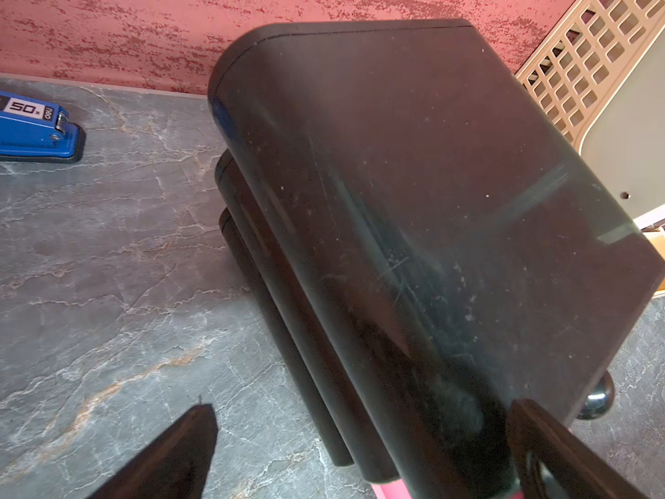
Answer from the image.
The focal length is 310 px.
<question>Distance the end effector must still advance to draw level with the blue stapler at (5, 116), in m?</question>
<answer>Still 0.175 m.</answer>
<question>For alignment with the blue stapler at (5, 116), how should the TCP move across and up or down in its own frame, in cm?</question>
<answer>The gripper should go 25.8 cm left and 6.4 cm up.</answer>
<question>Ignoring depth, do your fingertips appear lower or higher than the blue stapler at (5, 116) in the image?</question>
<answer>The fingertips are lower in the image.</answer>
